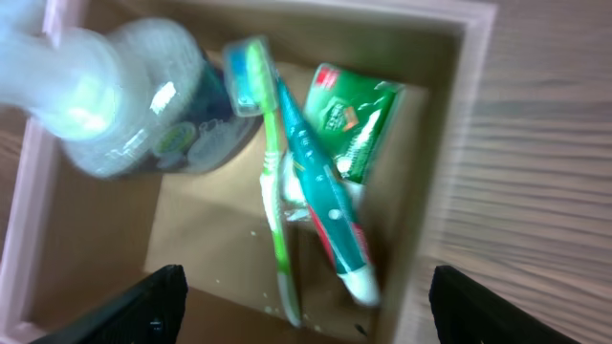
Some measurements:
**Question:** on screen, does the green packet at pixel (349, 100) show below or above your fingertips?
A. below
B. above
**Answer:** B

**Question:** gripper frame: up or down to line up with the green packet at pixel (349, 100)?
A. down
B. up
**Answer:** B

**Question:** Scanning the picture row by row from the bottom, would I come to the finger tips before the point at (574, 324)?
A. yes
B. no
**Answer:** B

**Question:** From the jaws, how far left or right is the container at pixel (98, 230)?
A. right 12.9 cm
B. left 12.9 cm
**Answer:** B

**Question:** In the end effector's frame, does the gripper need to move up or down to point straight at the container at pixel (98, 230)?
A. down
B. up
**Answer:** A

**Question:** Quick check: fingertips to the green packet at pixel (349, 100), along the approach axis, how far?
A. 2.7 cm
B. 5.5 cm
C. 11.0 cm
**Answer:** C

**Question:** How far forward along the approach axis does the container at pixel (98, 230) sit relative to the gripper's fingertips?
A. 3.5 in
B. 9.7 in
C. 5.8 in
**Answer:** A

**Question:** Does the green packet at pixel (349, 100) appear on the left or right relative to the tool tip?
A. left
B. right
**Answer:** B

